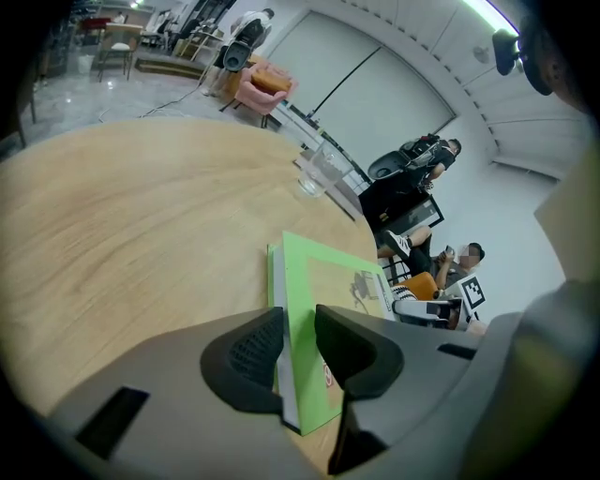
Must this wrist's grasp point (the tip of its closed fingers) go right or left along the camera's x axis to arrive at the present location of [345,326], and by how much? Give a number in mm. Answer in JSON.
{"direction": "right", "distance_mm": 18}

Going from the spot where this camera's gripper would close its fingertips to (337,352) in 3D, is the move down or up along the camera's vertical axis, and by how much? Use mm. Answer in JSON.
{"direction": "down", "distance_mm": 19}

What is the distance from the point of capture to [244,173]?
19.1 centimetres

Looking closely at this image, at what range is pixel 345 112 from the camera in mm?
2091

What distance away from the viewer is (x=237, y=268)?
117 millimetres

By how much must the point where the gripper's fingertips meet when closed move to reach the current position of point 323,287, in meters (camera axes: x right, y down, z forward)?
(0.015, -0.006, 0.015)

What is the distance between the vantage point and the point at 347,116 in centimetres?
211.6

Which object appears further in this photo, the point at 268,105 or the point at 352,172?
the point at 352,172

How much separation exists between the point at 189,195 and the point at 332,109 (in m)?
3.219

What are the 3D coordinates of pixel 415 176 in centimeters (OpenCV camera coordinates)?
(123.6, -63.1, 118.4)

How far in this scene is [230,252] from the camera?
0.120 meters

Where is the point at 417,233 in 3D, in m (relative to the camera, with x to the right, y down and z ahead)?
(1.073, -0.022, 1.063)

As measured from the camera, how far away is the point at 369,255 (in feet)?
1.113

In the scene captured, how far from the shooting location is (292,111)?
7.784 feet

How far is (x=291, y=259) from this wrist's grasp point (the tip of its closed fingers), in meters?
0.038

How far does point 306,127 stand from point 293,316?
261.2cm

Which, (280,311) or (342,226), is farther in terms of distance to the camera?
(342,226)

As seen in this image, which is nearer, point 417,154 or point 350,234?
point 350,234

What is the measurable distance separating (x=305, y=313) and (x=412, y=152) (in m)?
1.888

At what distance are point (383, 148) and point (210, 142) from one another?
300.7 centimetres

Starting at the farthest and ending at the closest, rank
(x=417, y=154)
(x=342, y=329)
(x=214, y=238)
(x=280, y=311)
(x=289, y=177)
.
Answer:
1. (x=417, y=154)
2. (x=289, y=177)
3. (x=214, y=238)
4. (x=280, y=311)
5. (x=342, y=329)

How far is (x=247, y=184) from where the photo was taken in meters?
0.185

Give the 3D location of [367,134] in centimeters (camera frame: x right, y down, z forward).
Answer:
(126.6, -189.2, 215.2)

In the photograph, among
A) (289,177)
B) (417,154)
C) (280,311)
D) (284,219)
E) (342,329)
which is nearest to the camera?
(342,329)

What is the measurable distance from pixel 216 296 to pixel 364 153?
120.70 inches

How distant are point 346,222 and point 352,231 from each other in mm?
25

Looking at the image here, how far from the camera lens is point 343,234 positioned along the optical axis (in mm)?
295
